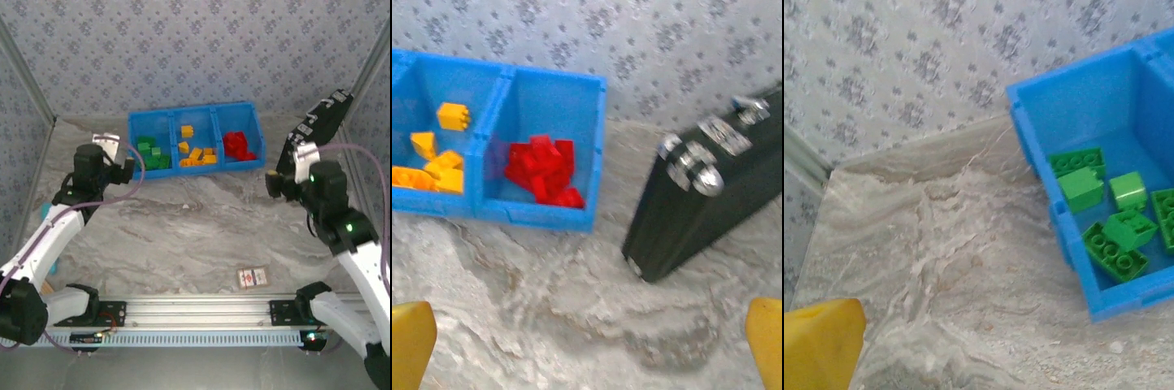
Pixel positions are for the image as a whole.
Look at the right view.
How far must the jaws travel forward to reach the level of the tray located at (1078, 101)? Roughly is fine. Use a full sentence. Answer: Measured along the approach axis, the fingertips are short of the tray located at (1078, 101) by 31 centimeters.
Determine the left-right offset of the tray located at (1078, 101) from the fingertips. Roughly is fine. Use a full sentence. Answer: To line the gripper up with the tray located at (1078, 101), it needs to move 7 centimeters right.
To line the tool tip up with the tray located at (1078, 101), do you move up or down in the image? Use a full sentence. Answer: To point right at the tray located at (1078, 101), the image-frame shift for the gripper is up.
